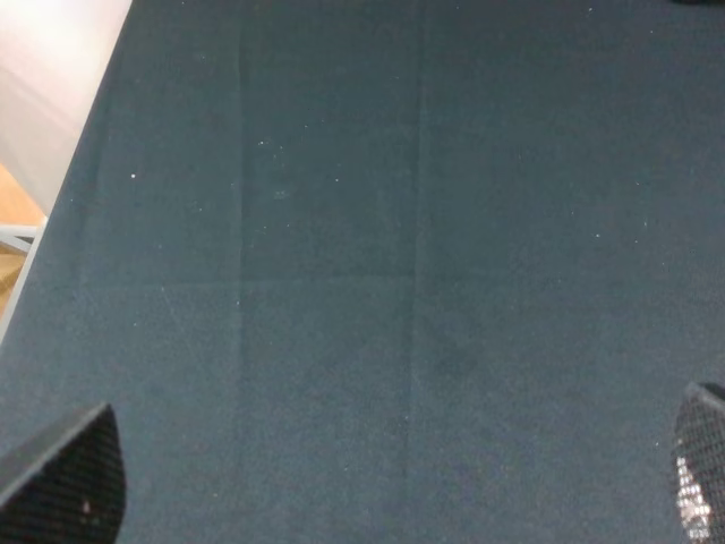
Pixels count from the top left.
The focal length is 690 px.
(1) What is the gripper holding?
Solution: nothing
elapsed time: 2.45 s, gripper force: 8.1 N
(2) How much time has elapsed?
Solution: 2.45 s
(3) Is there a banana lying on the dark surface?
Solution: No, there is no banana on it.
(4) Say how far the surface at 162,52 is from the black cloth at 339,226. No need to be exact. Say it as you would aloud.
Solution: Twenty centimetres
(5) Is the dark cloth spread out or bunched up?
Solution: The dark cloth is spread out flat.
